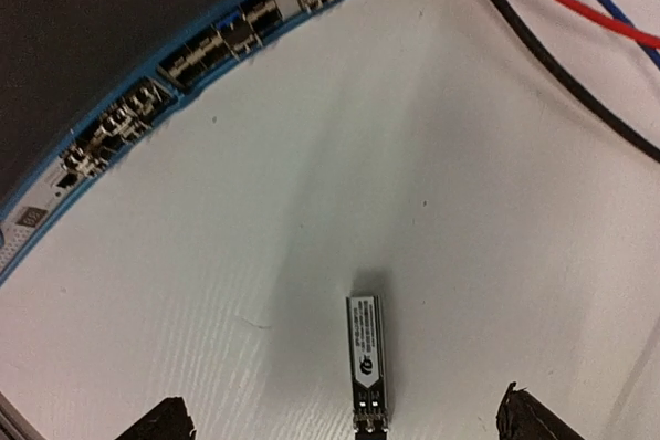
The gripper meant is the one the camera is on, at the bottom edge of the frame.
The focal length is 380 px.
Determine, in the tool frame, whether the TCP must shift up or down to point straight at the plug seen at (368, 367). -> down
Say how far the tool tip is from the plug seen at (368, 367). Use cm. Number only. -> 4.8
